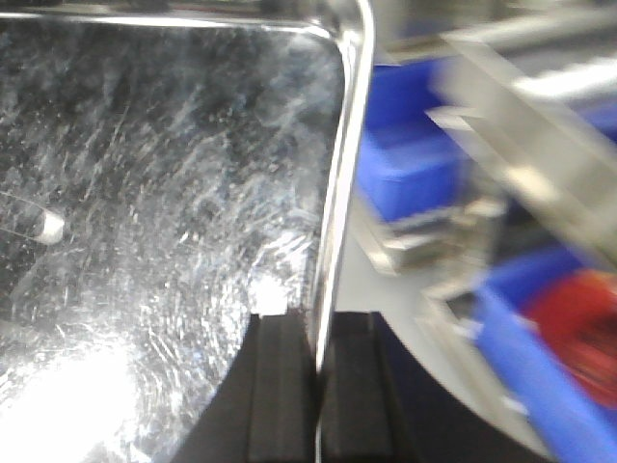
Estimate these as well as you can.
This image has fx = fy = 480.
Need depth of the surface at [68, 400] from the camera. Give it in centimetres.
13.9 cm.

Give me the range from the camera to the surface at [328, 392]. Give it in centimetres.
8.7 cm.

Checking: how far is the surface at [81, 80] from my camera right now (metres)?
0.164 m.

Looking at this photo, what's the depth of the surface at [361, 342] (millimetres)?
98 mm.

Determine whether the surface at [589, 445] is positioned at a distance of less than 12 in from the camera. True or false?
False.

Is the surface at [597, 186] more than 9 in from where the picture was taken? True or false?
True.

